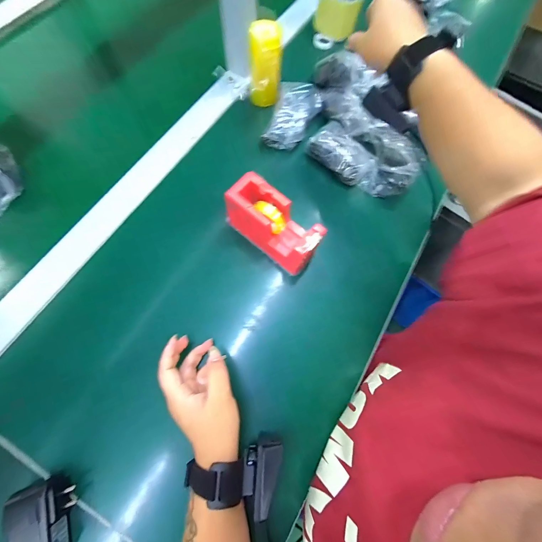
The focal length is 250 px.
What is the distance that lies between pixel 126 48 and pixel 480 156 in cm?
82.8

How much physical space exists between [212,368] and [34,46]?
778 mm

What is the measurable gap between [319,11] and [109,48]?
510 mm

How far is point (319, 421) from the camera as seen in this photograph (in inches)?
13.54

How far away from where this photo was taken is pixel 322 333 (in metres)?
0.381

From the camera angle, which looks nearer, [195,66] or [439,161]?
[439,161]

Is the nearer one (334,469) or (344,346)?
(334,469)

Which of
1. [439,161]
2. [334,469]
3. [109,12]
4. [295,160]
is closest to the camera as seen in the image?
[334,469]

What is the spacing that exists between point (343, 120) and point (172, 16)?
22.86 inches

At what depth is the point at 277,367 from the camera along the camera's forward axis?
1.208ft

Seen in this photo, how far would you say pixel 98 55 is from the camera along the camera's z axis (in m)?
0.624

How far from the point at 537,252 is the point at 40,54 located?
90.9 centimetres

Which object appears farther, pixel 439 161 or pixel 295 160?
pixel 295 160

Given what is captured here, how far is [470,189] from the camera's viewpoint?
27.8 centimetres

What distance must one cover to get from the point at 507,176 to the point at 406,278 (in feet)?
0.543

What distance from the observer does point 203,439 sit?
24.6 cm

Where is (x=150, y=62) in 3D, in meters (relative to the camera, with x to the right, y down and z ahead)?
(-0.324, -0.564, 0.687)

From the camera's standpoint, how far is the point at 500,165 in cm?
25.1

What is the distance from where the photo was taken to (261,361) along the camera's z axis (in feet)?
1.202

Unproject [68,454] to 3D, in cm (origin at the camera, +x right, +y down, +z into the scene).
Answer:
(-31.0, 28.2, 39.0)

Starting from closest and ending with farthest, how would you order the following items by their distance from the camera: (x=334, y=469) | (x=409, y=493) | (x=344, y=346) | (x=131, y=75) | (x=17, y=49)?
(x=409, y=493), (x=334, y=469), (x=344, y=346), (x=17, y=49), (x=131, y=75)

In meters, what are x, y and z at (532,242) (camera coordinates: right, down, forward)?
(0.195, -0.021, 0.189)

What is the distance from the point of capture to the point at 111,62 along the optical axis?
64.6 cm
